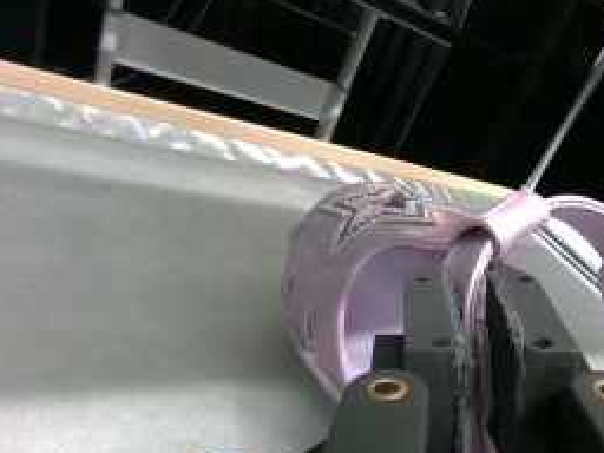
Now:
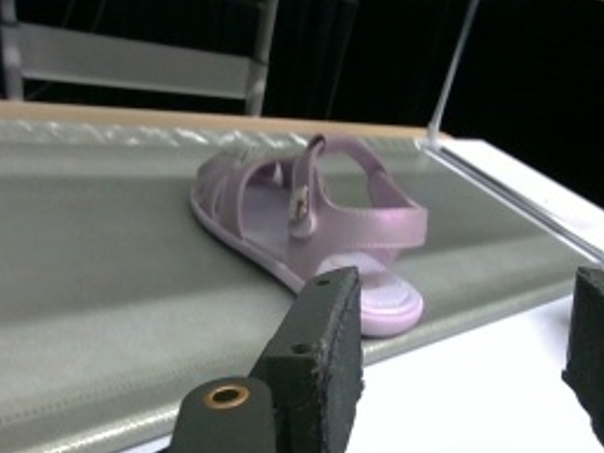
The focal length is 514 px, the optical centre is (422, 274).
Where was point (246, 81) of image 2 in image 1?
[324, 104]
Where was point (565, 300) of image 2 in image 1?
out of view
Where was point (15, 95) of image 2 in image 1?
[102, 79]
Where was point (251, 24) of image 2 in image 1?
[340, 51]
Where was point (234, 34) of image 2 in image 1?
[322, 57]
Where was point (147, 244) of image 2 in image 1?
[153, 294]
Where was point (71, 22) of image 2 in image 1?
[172, 20]
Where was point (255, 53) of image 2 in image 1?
[338, 78]
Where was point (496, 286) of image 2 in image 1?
hidden
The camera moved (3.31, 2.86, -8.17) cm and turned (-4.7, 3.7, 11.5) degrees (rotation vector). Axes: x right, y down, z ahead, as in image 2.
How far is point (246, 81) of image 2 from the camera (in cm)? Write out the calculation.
In image 1: (324, 104)
Lens distortion: small
Corrected for the turn = (324, 104) rotated by (4.7, -3.7, -11.5) degrees = (248, 81)
Shift in x = 248 - 246 = 2 px, too small to triangulate
Depth by eye ~ 187.1 cm
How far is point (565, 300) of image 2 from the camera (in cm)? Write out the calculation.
In image 1: out of view, so can't triangulate
Depth by eye ~ 36.2 cm
